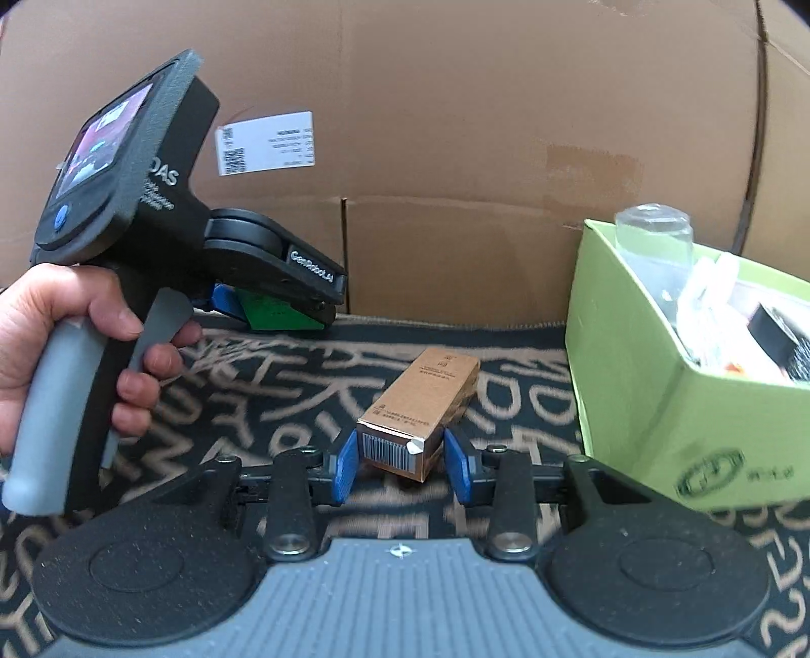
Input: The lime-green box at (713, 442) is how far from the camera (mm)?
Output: Depth: 114 mm.
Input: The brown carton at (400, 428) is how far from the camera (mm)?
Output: Depth: 134 mm.
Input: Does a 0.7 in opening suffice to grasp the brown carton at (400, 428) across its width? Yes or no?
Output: No
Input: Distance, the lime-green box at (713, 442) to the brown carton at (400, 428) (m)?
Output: Around 0.134 m.
